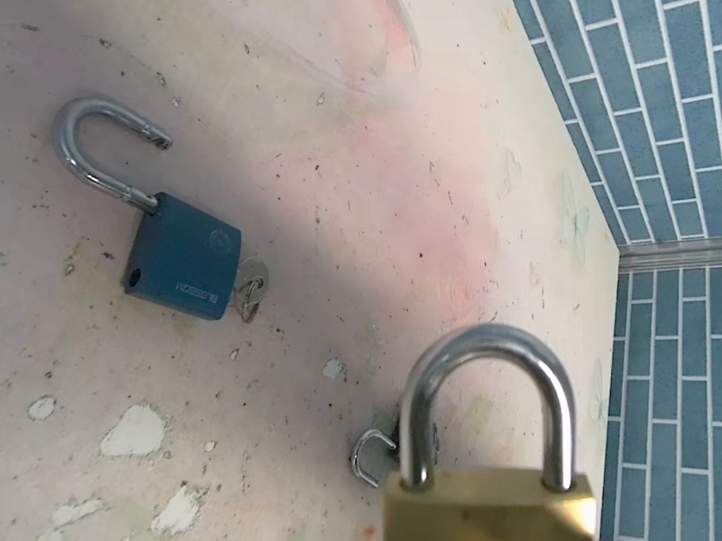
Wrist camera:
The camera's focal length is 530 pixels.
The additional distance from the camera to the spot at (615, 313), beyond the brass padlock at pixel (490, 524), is 667 mm.
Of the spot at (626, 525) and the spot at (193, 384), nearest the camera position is the spot at (193, 384).
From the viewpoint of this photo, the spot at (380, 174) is 336 mm away.
